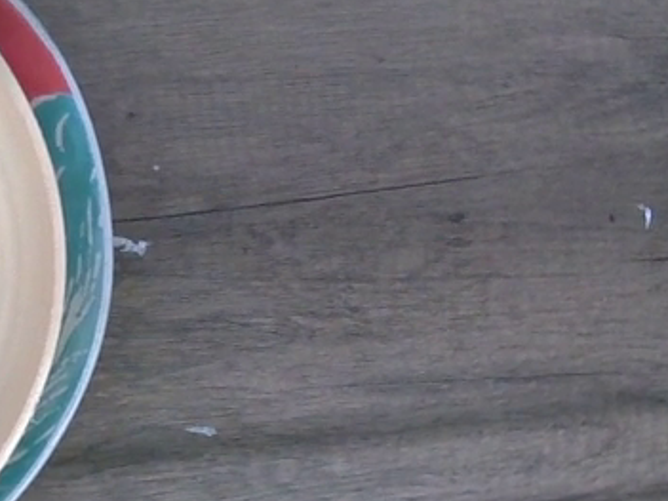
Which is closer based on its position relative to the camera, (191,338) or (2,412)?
(2,412)

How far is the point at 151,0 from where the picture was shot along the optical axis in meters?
0.271

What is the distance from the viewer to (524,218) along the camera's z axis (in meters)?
0.297

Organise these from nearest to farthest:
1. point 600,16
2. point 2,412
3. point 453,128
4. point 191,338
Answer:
1. point 2,412
2. point 191,338
3. point 453,128
4. point 600,16

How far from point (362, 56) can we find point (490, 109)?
5.3 centimetres

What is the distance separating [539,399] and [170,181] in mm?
162

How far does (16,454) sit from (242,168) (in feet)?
0.412

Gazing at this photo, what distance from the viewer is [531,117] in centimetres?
30.2

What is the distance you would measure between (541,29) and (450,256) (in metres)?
0.096

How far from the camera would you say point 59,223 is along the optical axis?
0.201 m

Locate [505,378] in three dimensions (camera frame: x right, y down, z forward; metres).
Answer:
(0.065, 0.049, 0.288)

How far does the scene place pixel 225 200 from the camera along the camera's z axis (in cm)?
26.9

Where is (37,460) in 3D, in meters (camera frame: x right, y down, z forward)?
(-0.086, 0.061, 0.205)

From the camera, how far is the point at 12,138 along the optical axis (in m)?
0.206

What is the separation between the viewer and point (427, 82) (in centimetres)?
29.3

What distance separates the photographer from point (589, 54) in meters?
0.311

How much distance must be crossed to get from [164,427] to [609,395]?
17.4 centimetres

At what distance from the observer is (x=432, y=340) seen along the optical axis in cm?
28.3

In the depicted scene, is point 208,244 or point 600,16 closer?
point 208,244

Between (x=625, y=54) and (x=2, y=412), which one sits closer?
(x=2, y=412)

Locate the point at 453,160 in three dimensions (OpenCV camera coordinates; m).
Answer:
(0.045, -0.033, 0.292)

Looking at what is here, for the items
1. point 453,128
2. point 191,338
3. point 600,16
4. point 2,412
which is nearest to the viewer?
point 2,412

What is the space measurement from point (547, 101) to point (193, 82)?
0.137 meters
